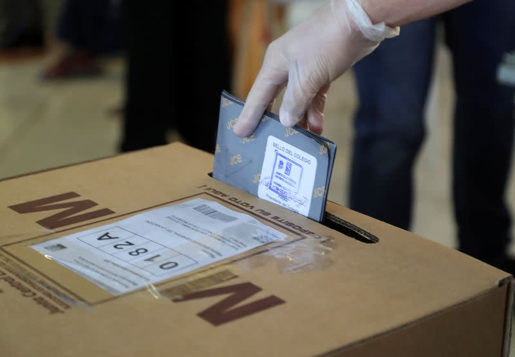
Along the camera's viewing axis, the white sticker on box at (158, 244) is 1.10 metres out.
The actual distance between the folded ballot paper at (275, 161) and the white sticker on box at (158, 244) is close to 0.17 metres.
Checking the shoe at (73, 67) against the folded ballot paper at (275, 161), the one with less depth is the folded ballot paper.
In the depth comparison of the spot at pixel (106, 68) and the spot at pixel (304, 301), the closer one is the spot at pixel (304, 301).
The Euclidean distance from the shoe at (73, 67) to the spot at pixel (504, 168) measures 2.35 metres.
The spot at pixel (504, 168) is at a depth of 1.88 metres.
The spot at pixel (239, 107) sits 1.23 metres from the camera.
